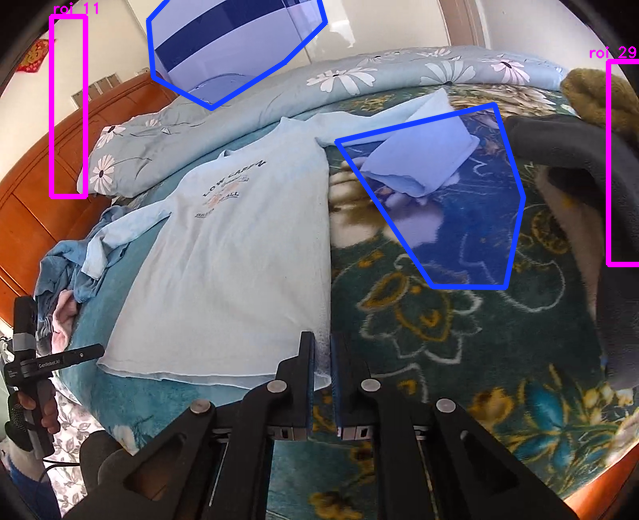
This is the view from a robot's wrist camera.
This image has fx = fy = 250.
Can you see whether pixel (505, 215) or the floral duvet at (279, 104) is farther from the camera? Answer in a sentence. Of pixel (505, 215) and the floral duvet at (279, 104), the one farther from the camera is the floral duvet at (279, 104).
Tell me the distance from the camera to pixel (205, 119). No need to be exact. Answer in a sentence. As far as I can tell, pixel (205, 119) is 753 mm from the camera.
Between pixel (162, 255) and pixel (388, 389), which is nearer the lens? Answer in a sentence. In this photo, of pixel (388, 389) and pixel (162, 255), the one closer to the camera is pixel (388, 389).
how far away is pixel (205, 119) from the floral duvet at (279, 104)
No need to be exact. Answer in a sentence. The distance of the floral duvet at (279, 104) from pixel (205, 119) is about 480 mm.
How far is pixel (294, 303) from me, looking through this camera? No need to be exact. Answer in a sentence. The range from the camera to pixel (294, 303) is 176 mm.
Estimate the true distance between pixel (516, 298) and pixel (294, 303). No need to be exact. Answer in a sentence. The actual distance between pixel (516, 298) and pixel (294, 303) is close to 157 mm.
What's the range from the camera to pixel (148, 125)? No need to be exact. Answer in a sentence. The camera is separated from pixel (148, 125) by 739 mm.
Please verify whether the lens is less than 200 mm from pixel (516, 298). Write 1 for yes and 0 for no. 1
